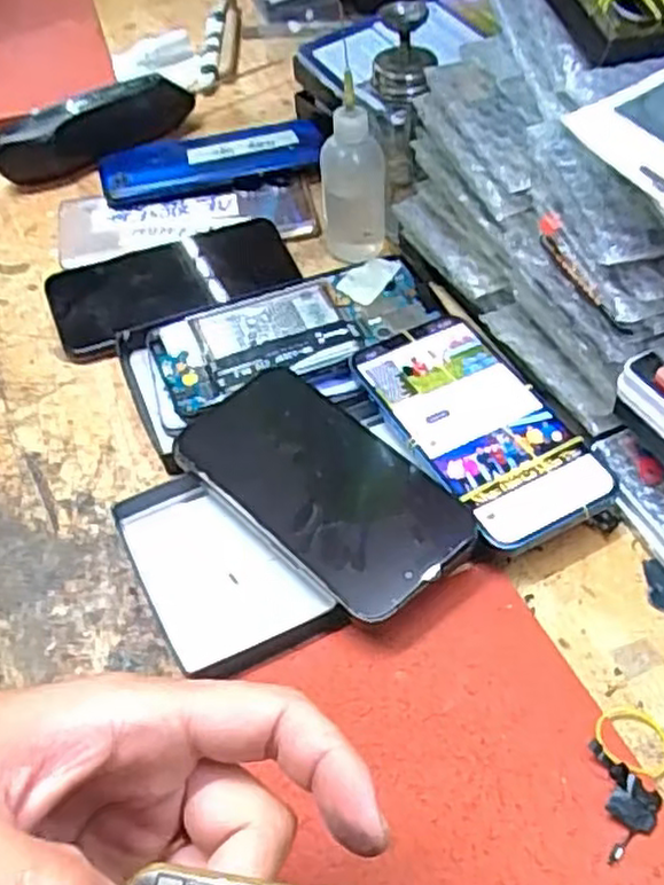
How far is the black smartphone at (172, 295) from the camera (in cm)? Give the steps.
Opposite edges: (54, 322), (287, 250)
Physical span across the line of sight ~ 14.6 cm
Span in the image = sqrt((287 - 54)**2 + (322 - 250)**2) = 244 px
Focal length ~ 800 px
Depth = focal length * physical span / span in the image = 800 * 14.6 / 244 = 47.9 cm
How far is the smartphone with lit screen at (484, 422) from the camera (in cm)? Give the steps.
Opposite edges: (394, 340), (568, 526)
Physical span across the line of sight ~ 12.4 cm
Span in the image = sqrt((568 - 394)**2 + (526 - 340)**2) = 255 px
Depth = focal length * physical span / span in the image = 800 * 12.4 / 255 = 38.9 cm
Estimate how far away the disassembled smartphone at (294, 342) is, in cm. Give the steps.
Opposite edges: (161, 381), (427, 285)
Physical span across the line of sight ~ 15.7 cm
Span in the image = sqrt((427 - 161)**2 + (381 - 285)**2) = 283 px
Depth = focal length * physical span / span in the image = 800 * 15.7 / 283 = 44.4 cm
